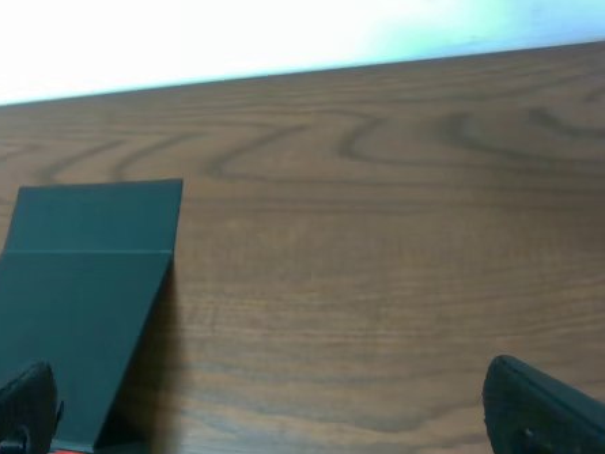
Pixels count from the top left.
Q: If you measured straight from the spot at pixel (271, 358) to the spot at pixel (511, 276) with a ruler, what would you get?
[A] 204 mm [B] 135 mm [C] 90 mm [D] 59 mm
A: A
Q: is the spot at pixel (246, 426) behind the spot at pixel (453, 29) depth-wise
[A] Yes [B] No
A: B
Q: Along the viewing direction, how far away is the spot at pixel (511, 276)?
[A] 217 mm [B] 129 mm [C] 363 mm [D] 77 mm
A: C
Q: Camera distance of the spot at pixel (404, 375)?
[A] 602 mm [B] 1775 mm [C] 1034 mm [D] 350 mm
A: D
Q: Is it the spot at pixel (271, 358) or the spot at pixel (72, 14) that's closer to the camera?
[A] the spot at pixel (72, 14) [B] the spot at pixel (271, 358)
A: B
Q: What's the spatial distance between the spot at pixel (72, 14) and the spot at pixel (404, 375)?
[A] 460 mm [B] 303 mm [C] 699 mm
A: A
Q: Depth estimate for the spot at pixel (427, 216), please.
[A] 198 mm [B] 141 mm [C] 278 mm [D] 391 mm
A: D
